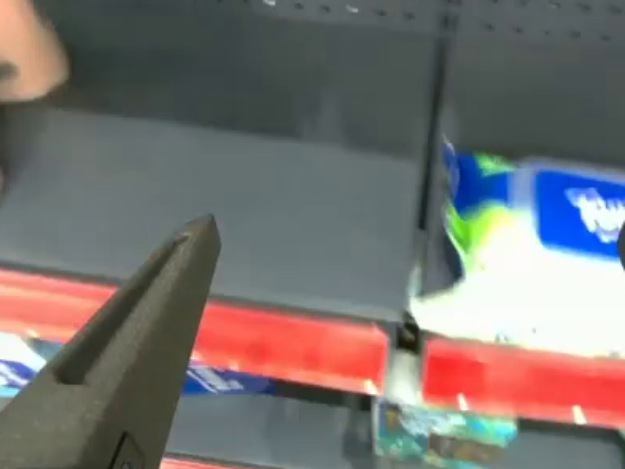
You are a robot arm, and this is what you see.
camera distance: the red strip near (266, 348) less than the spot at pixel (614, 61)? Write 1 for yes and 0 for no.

1

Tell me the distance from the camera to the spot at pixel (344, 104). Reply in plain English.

Seen from the camera, the spot at pixel (344, 104) lies at a depth of 40.1 centimetres.

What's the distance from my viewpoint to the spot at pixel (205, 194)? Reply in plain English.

The image puts the spot at pixel (205, 194) at a depth of 35.3 centimetres.

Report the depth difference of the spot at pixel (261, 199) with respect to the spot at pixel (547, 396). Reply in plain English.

The front-to-back separation from the spot at pixel (547, 396) back to the spot at pixel (261, 199) is 8.1 centimetres.

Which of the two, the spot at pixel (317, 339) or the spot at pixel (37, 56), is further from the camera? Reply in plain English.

Comparing how far the spot at pixel (317, 339) and the spot at pixel (37, 56) are from the camera, the farther is the spot at pixel (37, 56).

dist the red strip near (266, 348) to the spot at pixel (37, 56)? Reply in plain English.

The red strip near (266, 348) and the spot at pixel (37, 56) are 28.1 centimetres apart.

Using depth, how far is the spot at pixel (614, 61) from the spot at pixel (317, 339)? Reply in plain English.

From the spot at pixel (614, 61) to the spot at pixel (317, 339) it is 34.9 centimetres.

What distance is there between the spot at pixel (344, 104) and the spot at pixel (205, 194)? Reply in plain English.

Straight-line distance, the spot at pixel (344, 104) to the spot at pixel (205, 194): 12.9 centimetres.

